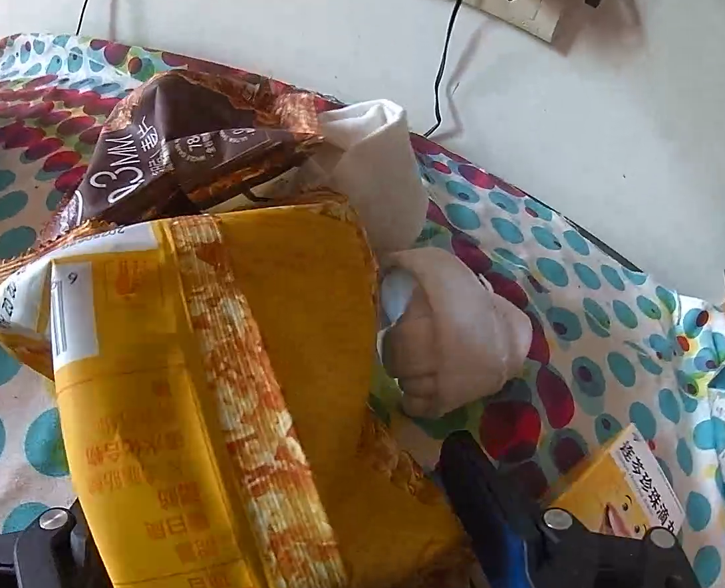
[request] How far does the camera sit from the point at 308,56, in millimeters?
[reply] About 304mm
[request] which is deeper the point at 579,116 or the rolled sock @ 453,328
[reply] The point at 579,116
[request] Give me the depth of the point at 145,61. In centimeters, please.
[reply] About 26.9cm
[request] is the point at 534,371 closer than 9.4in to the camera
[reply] Yes
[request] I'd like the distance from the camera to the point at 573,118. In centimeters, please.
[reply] About 26.0cm
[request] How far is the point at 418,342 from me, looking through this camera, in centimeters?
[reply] About 12.2cm
